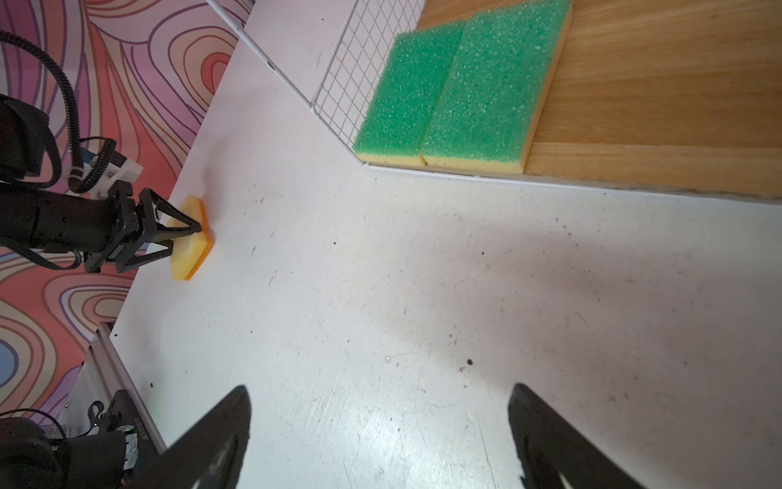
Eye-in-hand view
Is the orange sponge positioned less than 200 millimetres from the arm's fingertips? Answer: No.
